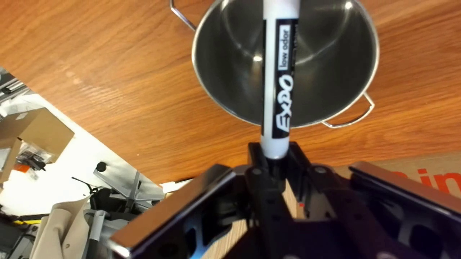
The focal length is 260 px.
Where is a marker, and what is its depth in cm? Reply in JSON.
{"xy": [281, 12], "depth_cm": 11.6}
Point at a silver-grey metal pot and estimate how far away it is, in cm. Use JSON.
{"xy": [338, 44], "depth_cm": 17.0}
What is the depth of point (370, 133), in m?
0.268
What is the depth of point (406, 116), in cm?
24.3
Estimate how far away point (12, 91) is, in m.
1.452
